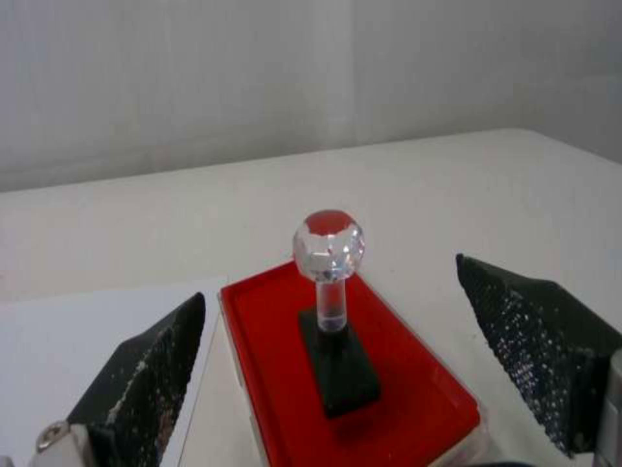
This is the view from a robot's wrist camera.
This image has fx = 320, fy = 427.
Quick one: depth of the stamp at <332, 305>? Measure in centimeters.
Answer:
13.5 cm
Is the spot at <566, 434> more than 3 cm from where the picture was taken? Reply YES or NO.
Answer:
YES
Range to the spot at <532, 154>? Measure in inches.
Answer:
14.7 in
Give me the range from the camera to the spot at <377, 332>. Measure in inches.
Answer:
6.7 in
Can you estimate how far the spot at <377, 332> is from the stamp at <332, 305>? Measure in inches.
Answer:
1.9 in
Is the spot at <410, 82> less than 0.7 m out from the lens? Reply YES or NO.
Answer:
YES
